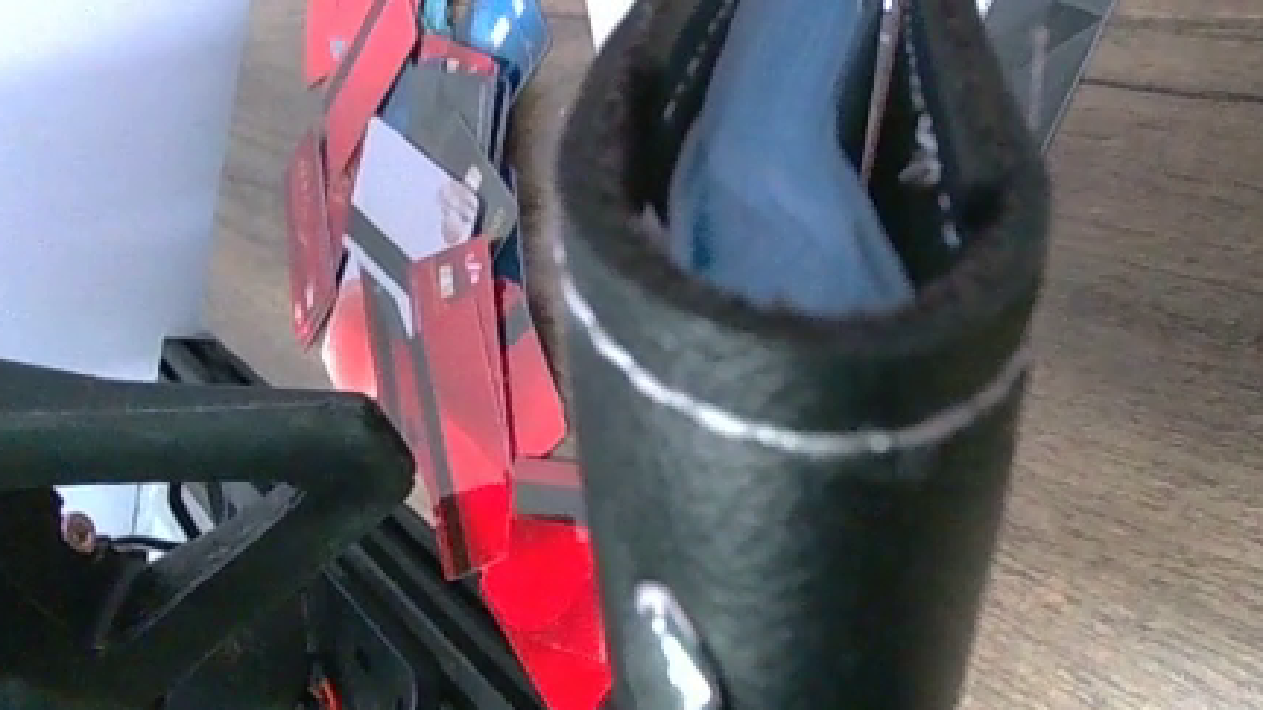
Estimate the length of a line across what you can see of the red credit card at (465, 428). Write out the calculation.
Physical size ≈ 10.7 cm
Edges: (449, 251), (478, 568)
Size in the image = √((478 − 449)² + (568 − 251)²) = 318 px
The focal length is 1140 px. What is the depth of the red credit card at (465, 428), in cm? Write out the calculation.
Depth = focal length × physical size / size in the image = 1140 × 10.7 / 318 = 38.4 cm
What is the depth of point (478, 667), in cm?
37.5
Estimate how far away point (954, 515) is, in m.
0.039
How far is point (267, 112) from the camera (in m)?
0.576
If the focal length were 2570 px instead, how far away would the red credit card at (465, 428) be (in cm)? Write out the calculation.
Depth = focal length × physical size / size in the image = 2570 × 10.7 / 318 = 86.5 cm
